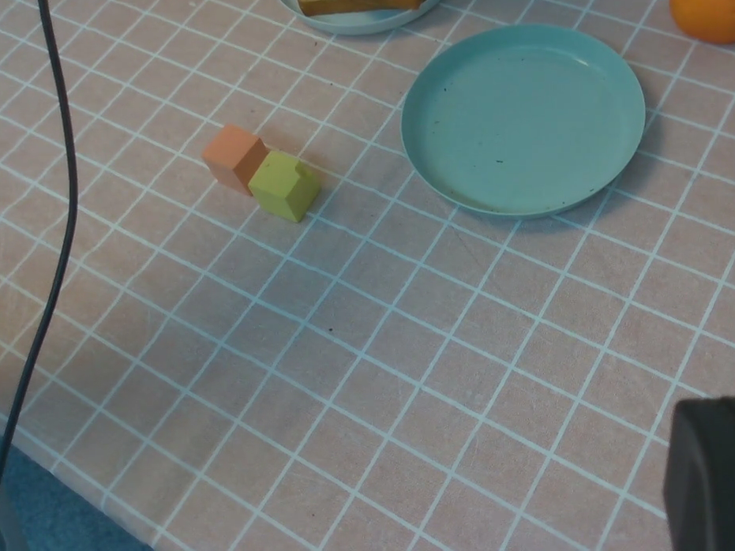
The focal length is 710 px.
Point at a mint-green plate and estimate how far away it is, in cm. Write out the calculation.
Position in the image: (525, 114)
Opposite edges: (402, 121), (643, 121)
Size in pixels = 643 − 402 = 241 px
Actual size ≈ 18.8 cm
Depth = focal length × actual size ÷ size in pixels = 710 × 18.8 ÷ 241 = 55.4 cm
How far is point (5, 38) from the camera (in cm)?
71.8
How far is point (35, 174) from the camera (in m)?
0.624
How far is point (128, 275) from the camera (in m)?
0.561
